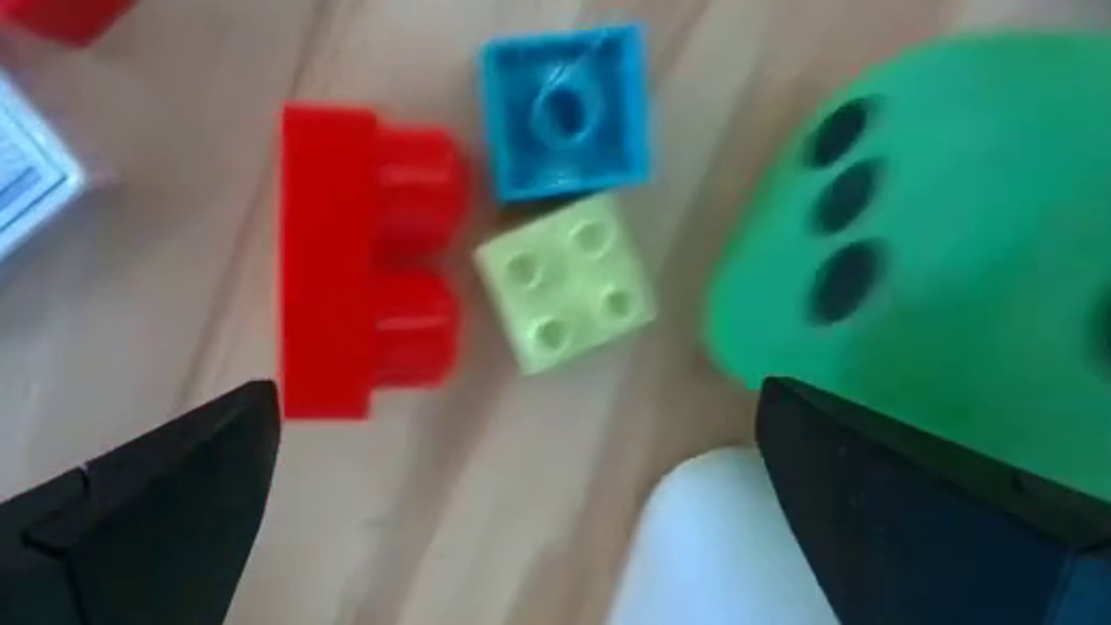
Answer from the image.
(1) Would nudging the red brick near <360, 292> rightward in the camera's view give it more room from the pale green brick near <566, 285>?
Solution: no
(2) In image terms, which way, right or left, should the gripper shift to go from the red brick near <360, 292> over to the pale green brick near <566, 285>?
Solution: right
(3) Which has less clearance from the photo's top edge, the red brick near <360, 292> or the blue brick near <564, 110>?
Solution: the blue brick
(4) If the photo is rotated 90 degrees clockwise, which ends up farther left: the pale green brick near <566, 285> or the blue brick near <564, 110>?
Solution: the pale green brick
